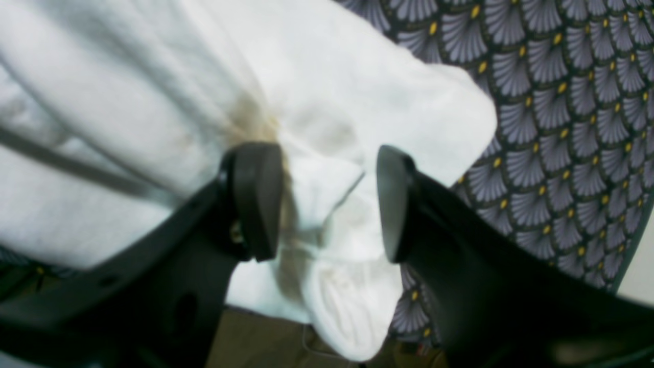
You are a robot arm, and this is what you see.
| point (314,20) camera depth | 121 millimetres |
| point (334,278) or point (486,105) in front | Point (486,105) |
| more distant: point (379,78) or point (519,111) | Point (519,111) |
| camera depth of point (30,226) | 112 millimetres |
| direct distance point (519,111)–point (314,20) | 132 millimetres |
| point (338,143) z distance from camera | 128 millimetres |
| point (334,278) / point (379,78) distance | 101 millimetres |
